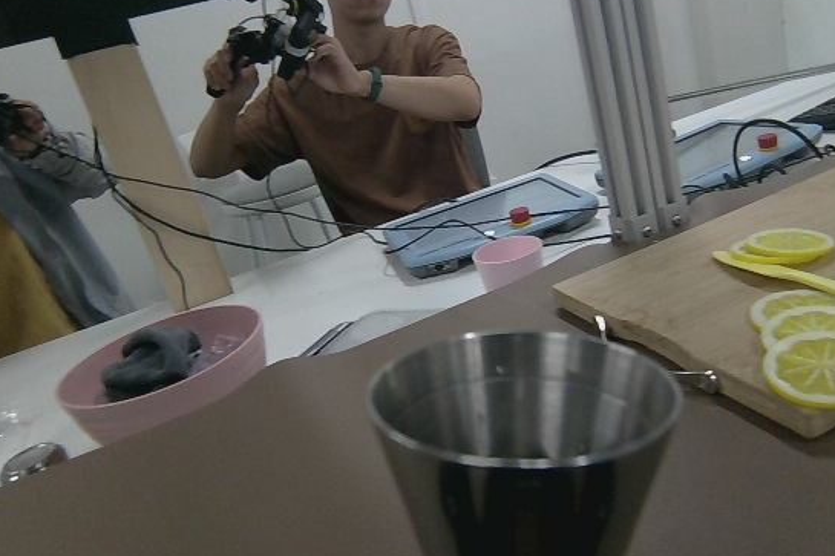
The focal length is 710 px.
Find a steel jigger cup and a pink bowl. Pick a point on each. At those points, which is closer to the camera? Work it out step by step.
Steel jigger cup: at (549, 472), depth ≈ 15.6 cm
Pink bowl: at (230, 330), depth ≈ 76.2 cm
Comparison: 15.6 < 76.2
Closer: steel jigger cup
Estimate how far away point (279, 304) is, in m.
1.023
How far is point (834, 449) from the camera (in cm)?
34.1
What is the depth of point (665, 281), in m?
0.516
